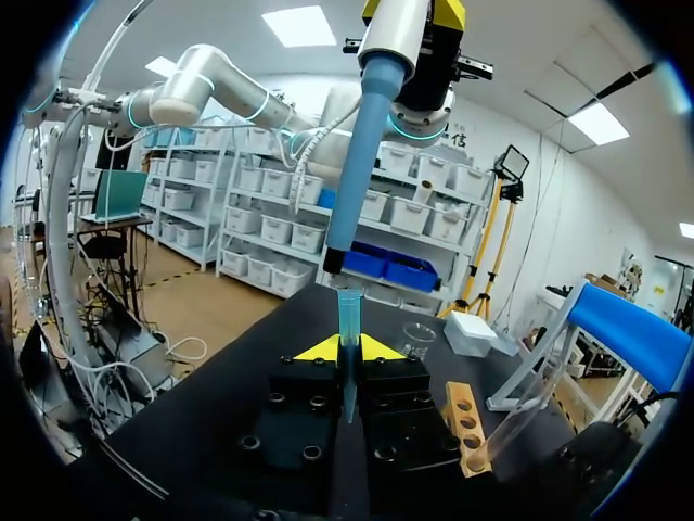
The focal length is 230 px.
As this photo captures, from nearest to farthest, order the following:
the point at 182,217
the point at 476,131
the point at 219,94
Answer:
the point at 219,94 < the point at 476,131 < the point at 182,217

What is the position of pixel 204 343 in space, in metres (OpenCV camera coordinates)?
(-0.967, 0.586, 1.194)

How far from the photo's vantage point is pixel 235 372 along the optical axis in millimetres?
273

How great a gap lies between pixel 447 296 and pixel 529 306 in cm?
139.1

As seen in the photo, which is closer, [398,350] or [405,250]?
[398,350]

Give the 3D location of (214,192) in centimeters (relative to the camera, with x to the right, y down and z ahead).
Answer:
(-143.1, -64.1, 201.5)

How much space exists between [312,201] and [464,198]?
1.243 meters

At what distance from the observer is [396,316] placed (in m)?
0.628

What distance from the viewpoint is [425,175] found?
171.0 cm

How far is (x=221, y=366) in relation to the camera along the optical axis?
27.4 centimetres

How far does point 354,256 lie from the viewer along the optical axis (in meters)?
1.821

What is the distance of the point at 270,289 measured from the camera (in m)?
2.043

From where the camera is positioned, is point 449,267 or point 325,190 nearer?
point 325,190

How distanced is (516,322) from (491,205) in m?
1.583

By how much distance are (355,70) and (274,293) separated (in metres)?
2.585

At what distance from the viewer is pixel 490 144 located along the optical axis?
1951 millimetres

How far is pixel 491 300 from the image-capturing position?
7.121ft

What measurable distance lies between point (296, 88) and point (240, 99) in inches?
99.25

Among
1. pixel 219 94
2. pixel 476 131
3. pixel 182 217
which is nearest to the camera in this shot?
pixel 219 94

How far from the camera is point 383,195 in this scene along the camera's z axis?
1.767 m

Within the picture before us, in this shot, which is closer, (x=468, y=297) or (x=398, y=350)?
(x=398, y=350)

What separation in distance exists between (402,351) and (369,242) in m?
2.016

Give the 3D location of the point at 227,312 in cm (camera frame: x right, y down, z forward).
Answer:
(-102.7, 47.7, 165.0)
